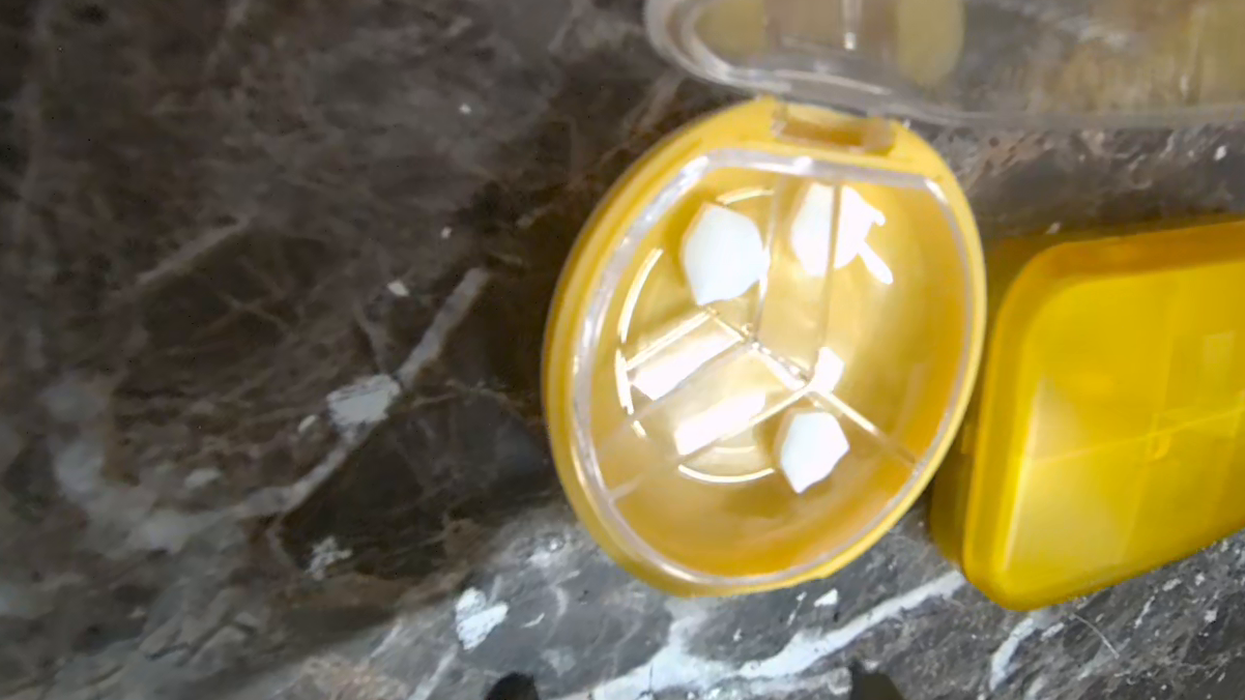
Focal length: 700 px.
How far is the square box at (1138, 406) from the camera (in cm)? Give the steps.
Actual size ≈ 7.5 cm
Endpoints: (1075, 597), (1199, 225)
Size in pixels = √((1199 − 1075)² + (597 − 225)²) = 392 px
Depth = focal length × actual size ÷ size in pixels = 700 × 7.5 ÷ 392 = 13.4 cm
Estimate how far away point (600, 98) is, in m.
0.099
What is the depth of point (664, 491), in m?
0.103
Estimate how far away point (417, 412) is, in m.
0.101
